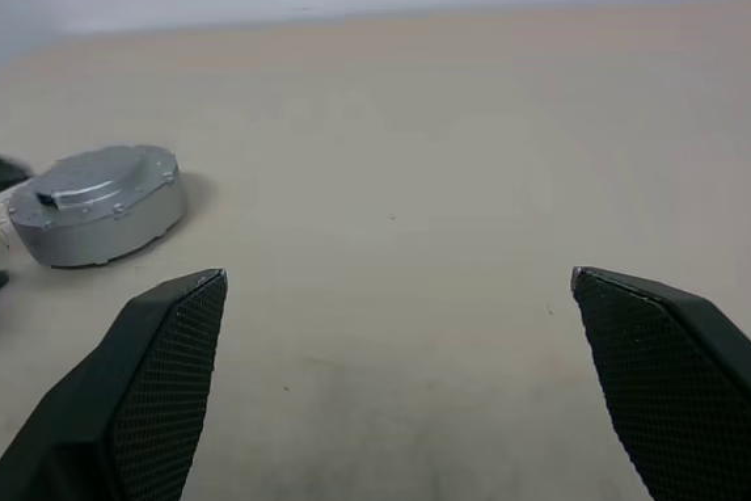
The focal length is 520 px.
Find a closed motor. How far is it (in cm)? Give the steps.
Location: (97, 205)
Opposite edges: (20, 238), (178, 172)
Span in the image = √((178 − 20)² + (238 − 172)²) = 171 px
Real span ≈ 8.2 cm
Depth = focal length × real span ÷ span in the image = 520 × 8.2 ÷ 171 = 24.9 cm
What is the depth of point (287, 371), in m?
0.18
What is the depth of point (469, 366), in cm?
16.9
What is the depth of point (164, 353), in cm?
7.2
